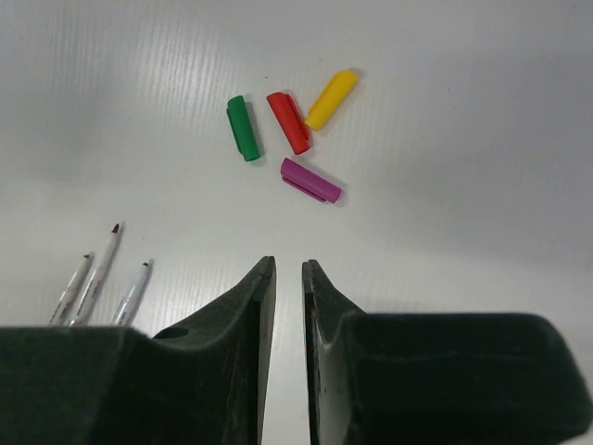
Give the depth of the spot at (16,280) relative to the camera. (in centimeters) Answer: about 28.5 cm
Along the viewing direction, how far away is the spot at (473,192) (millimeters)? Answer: about 222 mm
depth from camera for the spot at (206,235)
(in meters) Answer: about 0.254 m
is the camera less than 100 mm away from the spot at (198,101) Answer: no
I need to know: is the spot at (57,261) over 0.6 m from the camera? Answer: no
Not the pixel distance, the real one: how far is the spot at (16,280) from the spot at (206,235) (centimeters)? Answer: about 16.7 cm
